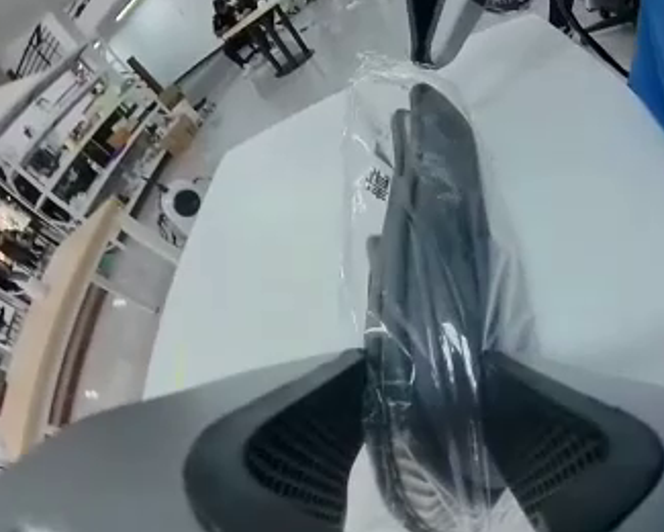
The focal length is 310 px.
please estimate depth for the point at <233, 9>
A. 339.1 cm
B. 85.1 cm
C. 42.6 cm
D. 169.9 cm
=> A
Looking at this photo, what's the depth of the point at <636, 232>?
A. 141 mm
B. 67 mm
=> A
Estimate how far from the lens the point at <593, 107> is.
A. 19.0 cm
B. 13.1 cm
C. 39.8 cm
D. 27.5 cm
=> A
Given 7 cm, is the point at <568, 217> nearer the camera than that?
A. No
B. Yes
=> A
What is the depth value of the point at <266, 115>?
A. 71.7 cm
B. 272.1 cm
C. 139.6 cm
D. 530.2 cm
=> B
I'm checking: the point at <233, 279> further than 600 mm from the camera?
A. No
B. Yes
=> A
